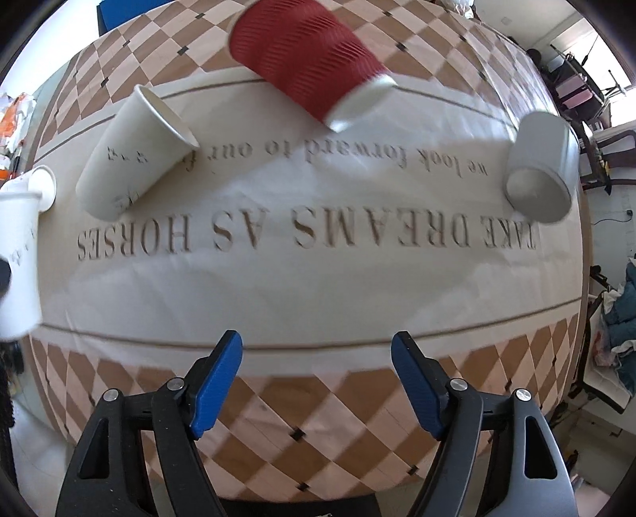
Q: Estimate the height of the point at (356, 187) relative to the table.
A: Its height is 0.000 meters.
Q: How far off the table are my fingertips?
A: I'd estimate 0.042 meters.
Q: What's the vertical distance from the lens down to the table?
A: The camera is at 0.169 meters.
